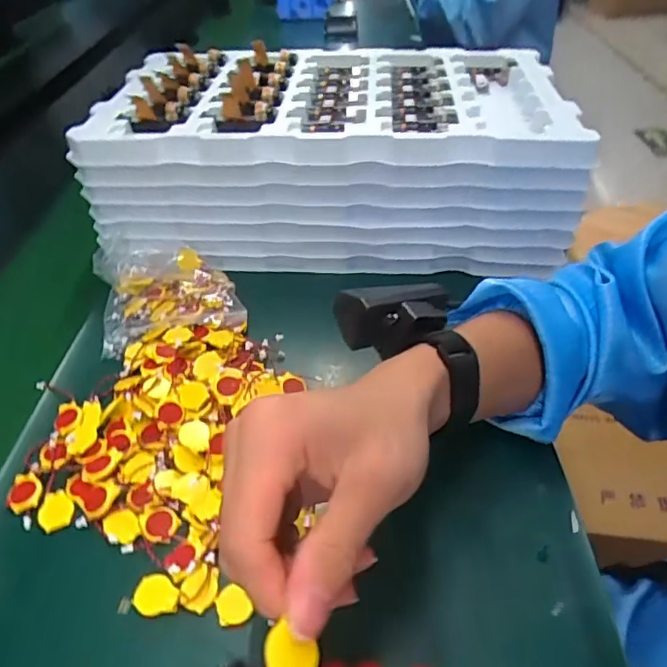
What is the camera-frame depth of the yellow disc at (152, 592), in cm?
28.0
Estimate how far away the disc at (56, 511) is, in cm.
31.6
